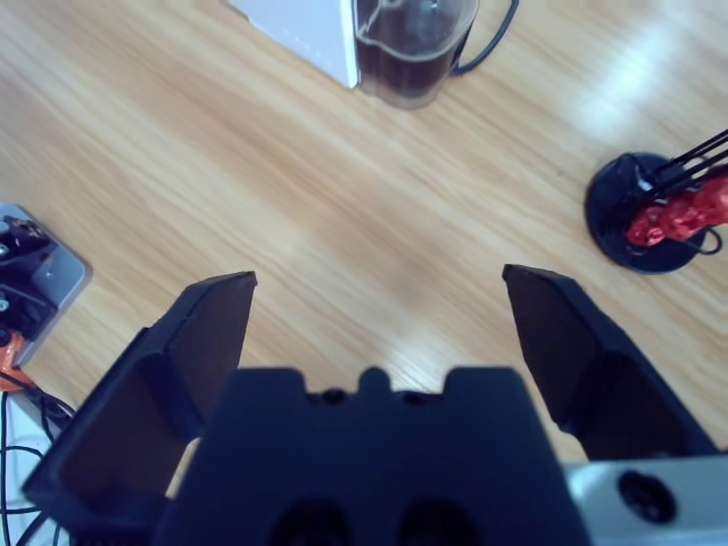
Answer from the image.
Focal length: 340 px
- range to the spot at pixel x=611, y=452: 7.6 cm
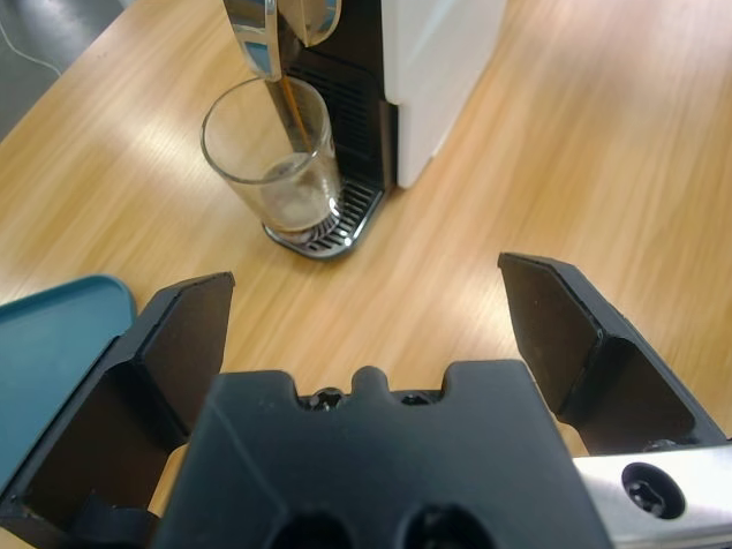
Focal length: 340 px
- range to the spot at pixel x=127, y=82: 37.3 cm
